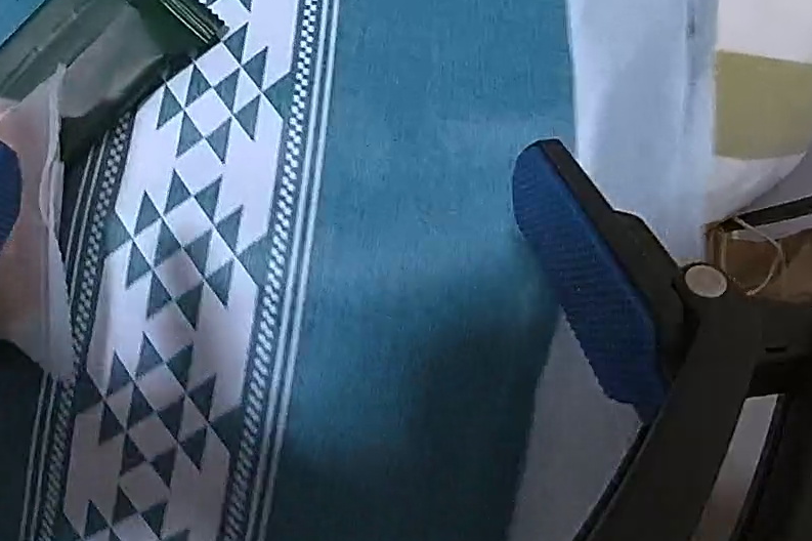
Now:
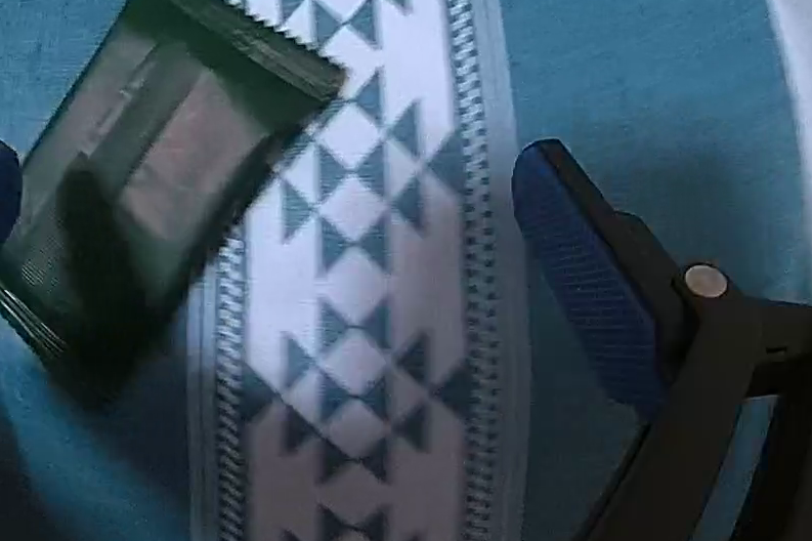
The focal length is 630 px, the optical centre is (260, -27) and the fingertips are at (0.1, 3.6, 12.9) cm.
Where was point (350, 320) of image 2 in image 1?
[191, 190]
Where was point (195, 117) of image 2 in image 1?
[116, 36]
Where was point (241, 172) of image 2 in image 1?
[139, 78]
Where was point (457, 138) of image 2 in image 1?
[290, 78]
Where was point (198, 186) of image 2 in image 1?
[109, 83]
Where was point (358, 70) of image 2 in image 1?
[233, 22]
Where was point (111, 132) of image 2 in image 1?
[57, 38]
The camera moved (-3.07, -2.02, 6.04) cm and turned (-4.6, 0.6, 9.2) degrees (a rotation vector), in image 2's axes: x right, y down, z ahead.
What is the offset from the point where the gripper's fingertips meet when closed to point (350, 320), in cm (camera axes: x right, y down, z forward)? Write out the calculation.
In image 1: (191, 190)
Lens distortion: too large to triangulate
Estimated depth ≈ 11.3 cm
Right of the camera ≈ 1.8 cm
Down from the camera ≈ 7.0 cm
From the fingertips = (right, down, depth) − fingertips = (1.8, 7.0, 11.3) − (0.1, 3.6, 12.9) = (1.7, 3.4, -1.6) cm
Would the fingertips close on that exact spot? no
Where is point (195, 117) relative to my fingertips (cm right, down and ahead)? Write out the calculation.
In image 1: (116, 36)
Lens distortion: small
With the camera's turn undone = (116, 36) rotated by (4.6, -0.6, -9.2) degrees = (118, 8)
Parallax in y = 8 − 117 = -109 px
Pixels from centre = 8 − (-27) = 35 px
Depth = (focal length × move down − pixels from centre × move ahead) / parallax = (630 × (-2.02) − 35 × 6.04) / (-109) = (-1272.6 − 211.4) / (-109) = -1484 / (-109) = 13.6 cm
Right of the camera = (x − centre x) × depth / focal length = (195 − 260) × 13.6 / 630 = -1.4 cm
Down from the camera = (y − centre y) × depth / focal length = (117 − (-27)) × 13.6 / 630 = 3.1 cm
From the fingertips = (right, down, depth) − fingertips = (-1.4, 3.1, 13.6) − (0.1, 3.6, 12.9) = (-1.5, -0.5, 0.7) cm
Would the fingertips close on that exact spot? maybe
